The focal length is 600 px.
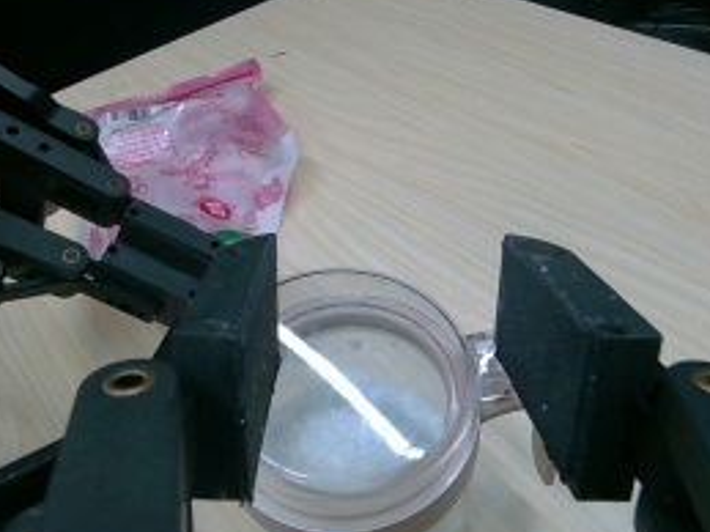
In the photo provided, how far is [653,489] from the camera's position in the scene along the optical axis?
0.072m

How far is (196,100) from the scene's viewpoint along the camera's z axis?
1.338 feet

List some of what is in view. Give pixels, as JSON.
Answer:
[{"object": "handle", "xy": [492, 371]}]

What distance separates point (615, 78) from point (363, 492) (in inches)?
16.08

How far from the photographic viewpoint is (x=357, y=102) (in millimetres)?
462

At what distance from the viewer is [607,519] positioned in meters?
0.237

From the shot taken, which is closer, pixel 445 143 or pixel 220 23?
pixel 445 143

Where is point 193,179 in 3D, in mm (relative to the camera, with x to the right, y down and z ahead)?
(-101, -54, 366)

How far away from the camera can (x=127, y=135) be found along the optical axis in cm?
39.8

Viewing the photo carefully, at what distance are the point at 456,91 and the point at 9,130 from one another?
1.152ft

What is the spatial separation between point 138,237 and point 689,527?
0.164 metres

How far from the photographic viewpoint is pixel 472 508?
0.801 ft

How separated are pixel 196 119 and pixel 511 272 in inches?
13.24

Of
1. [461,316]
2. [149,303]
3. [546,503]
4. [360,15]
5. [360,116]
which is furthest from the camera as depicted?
[360,15]

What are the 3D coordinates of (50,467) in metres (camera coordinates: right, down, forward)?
(-0.034, 0.023, 0.067)

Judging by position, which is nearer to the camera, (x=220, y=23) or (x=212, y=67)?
(x=212, y=67)

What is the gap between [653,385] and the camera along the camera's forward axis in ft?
0.238

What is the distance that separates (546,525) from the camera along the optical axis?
238 mm
